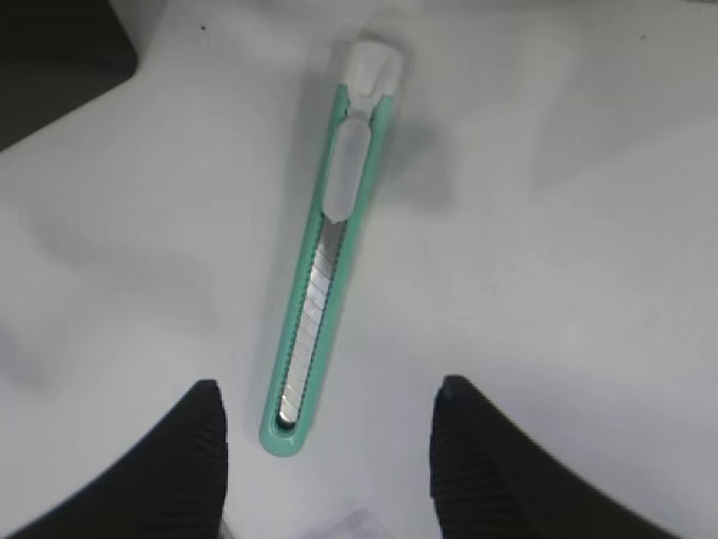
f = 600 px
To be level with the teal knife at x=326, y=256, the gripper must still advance 63 millimeters.
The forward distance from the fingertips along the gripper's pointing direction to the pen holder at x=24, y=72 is 39 millimeters.
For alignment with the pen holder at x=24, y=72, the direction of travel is left.
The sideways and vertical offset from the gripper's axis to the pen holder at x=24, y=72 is 64 millimeters to the left and 58 millimeters up.
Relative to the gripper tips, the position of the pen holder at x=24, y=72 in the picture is higher.
